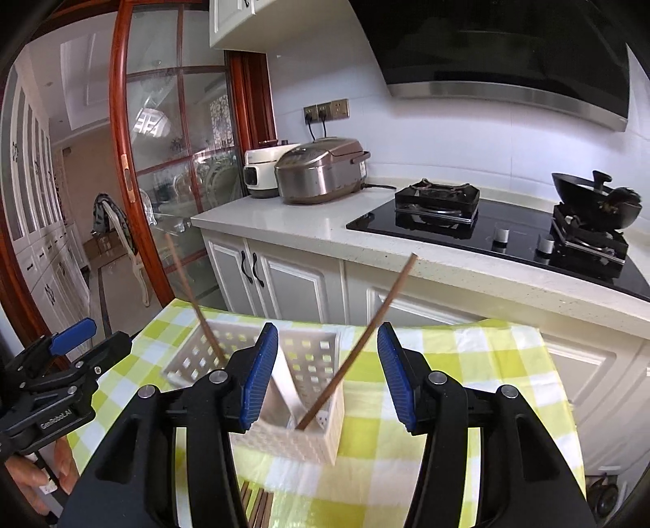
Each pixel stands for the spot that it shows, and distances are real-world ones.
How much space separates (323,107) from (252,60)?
0.594m

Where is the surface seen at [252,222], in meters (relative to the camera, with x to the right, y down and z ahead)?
(-0.229, -0.143, 0.747)

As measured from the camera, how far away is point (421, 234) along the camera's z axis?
19.63 inches

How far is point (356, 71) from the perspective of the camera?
0.818 metres

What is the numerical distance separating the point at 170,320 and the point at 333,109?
1.051 m

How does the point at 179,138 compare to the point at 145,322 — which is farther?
the point at 145,322

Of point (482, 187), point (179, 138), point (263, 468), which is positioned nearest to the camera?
point (263, 468)

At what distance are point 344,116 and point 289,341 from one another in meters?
1.059

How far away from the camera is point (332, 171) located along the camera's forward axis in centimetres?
78.4

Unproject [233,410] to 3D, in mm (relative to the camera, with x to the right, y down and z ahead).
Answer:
(-29, 44, 65)

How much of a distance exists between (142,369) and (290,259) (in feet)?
1.540

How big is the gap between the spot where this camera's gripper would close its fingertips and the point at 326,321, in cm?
60.0

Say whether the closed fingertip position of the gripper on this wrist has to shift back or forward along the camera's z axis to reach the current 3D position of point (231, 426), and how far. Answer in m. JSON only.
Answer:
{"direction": "back", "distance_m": 0.067}

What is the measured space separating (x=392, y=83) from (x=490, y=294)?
0.768m

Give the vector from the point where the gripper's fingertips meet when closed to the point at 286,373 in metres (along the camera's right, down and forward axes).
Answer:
(-0.038, 0.060, 0.086)

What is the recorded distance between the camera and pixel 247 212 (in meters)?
0.878

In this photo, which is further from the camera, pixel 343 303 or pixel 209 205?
pixel 209 205

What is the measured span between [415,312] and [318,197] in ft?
1.630

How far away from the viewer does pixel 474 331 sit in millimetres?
363

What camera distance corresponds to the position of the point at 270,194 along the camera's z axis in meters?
1.026

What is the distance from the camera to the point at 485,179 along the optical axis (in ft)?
2.434

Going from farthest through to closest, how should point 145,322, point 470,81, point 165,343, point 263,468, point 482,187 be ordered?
point 145,322, point 482,187, point 470,81, point 165,343, point 263,468

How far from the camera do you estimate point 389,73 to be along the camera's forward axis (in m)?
0.648

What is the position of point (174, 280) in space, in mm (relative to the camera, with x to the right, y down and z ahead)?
(-773, 58, 1105)

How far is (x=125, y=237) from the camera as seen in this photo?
1.612m

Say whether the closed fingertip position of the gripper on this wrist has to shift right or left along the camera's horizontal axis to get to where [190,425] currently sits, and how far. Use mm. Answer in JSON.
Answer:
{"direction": "left", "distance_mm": 40}
